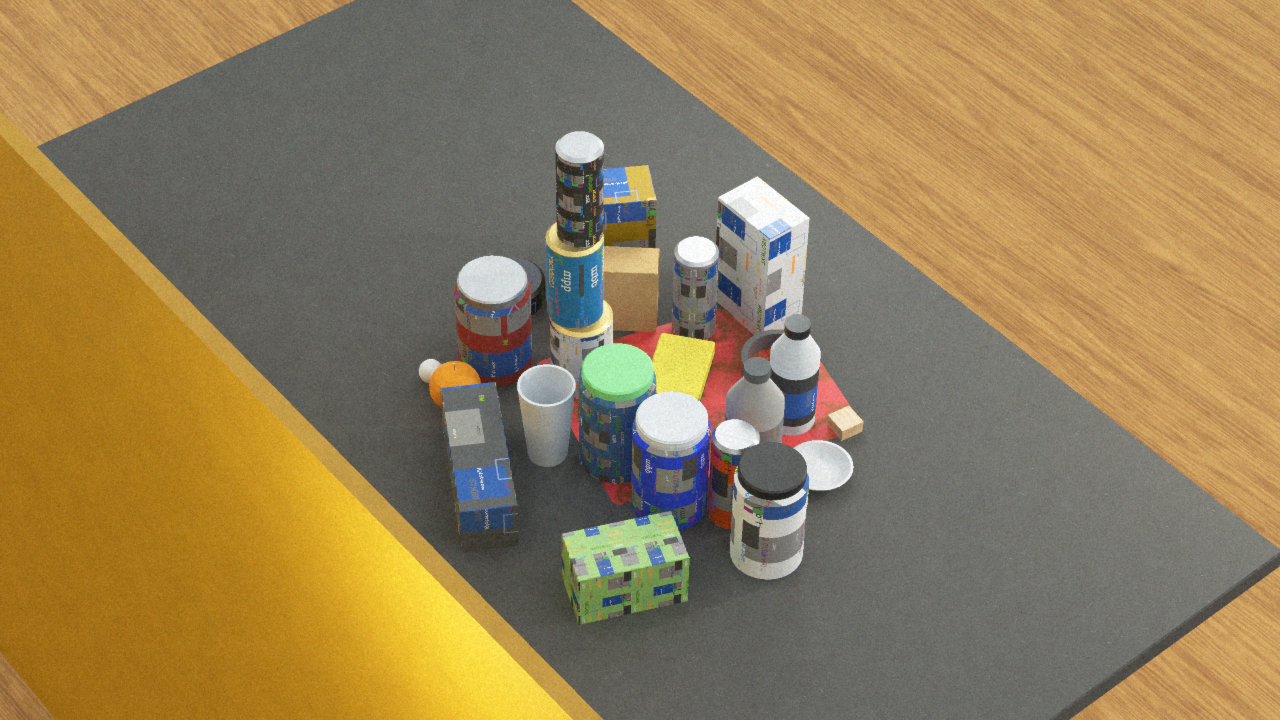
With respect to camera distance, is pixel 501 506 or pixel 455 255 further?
pixel 455 255

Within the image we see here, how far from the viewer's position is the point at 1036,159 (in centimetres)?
463.8

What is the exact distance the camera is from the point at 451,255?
125.10 inches

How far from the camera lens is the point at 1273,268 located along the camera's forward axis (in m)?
4.44

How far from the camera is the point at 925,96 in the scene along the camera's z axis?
476.2cm

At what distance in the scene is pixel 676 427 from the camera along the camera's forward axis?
277.0cm

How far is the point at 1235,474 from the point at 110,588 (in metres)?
1.89

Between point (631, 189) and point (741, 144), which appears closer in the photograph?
point (631, 189)

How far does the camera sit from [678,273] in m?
3.00

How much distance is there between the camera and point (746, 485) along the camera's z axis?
8.916 ft

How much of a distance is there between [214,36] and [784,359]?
2291 mm

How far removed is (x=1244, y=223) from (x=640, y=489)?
6.722 ft

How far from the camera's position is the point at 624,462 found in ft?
9.44

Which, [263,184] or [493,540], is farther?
[263,184]

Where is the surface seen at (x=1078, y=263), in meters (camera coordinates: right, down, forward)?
(0.771, -0.170, 4.443)

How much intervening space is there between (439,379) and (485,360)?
62 millimetres

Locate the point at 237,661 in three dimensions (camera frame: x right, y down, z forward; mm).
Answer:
(-451, 338, 2833)

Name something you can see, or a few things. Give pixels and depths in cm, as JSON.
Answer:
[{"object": "ball", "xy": [428, 369], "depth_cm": 299.9}]
